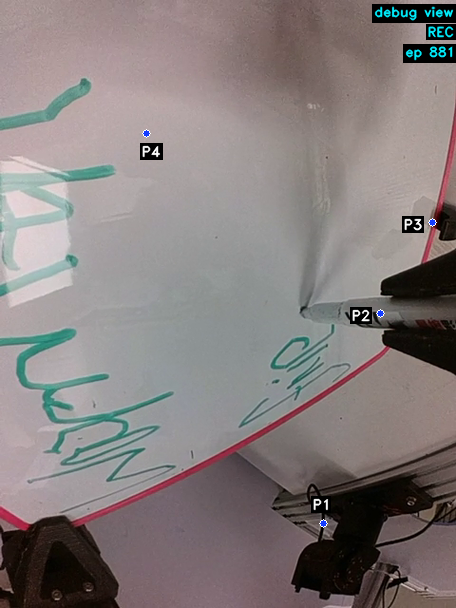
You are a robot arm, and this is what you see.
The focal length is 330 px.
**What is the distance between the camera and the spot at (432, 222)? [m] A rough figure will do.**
0.17

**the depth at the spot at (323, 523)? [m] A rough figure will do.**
0.41

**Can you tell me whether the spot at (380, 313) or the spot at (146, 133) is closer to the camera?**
spot at (146, 133)

